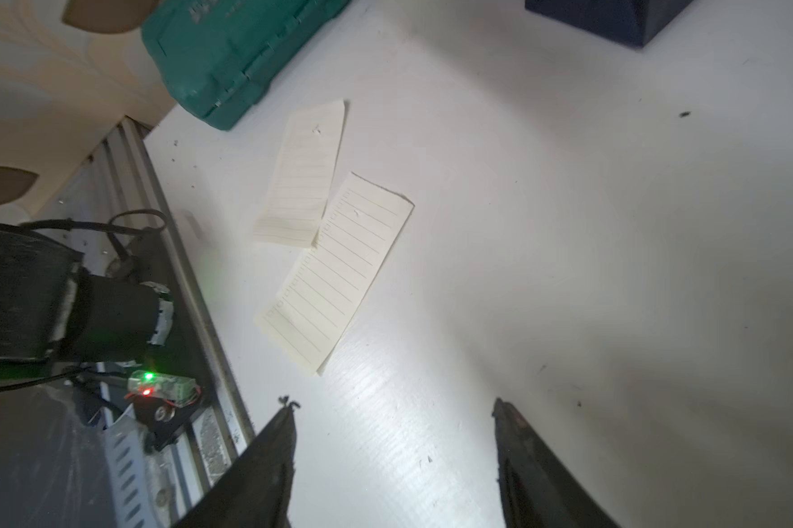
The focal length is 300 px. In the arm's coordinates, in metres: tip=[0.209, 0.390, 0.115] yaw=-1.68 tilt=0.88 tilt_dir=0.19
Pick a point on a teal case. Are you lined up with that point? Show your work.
Teal case: at (222, 38)
Spot straight below the gripper: (447, 401)
Gap right in the picture ≈ -0.198 m
Gap up in the picture ≈ 0.309 m
Picture right, in the arm's axes = (cos(yaw), sin(yaw)) = (cos(-1.68), sin(-1.68)) = (-0.109, -0.994)
Picture up, in the arm's axes = (-sin(yaw), cos(yaw)) = (0.994, -0.109)
Move = gap right × picture right + gap up × picture up = -0.198 × (-0.109, -0.994) + 0.309 × (0.994, -0.109) = (0.329, 0.163) m
Goal = tip + move = (0.209, 0.390) + (0.329, 0.163) = (0.538, 0.553) m
Distance to move = √(0.329² + 0.163²) = 0.367 m
Lined up (within 0.02 m)? 0.367 ≥ 0.02, so no
